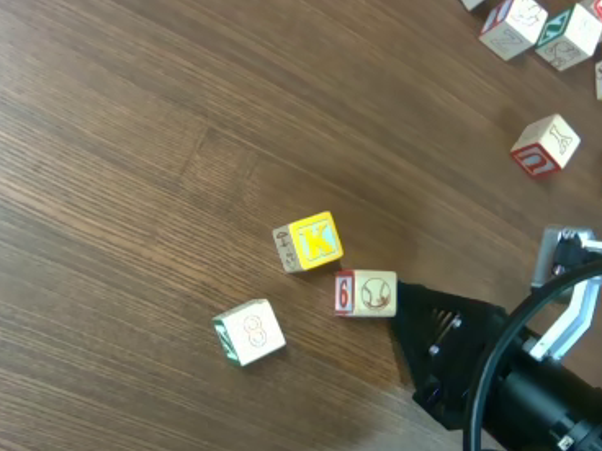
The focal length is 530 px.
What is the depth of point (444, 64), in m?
0.39
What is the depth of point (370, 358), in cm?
36.4
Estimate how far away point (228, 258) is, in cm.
33.6
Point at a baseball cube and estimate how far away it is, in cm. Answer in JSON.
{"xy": [367, 293], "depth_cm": 33.3}
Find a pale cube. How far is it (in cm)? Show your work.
Position in the image: (252, 332)
Edges: (237, 305), (261, 358)
Span in pixels = sqrt((261 - 237)^2 + (358 - 305)^2) = 58 px
True span ≈ 3.3 cm
Distance from the camera = focal length * true span / span in pixels = 530 * 3.3 / 58 = 30.2 cm
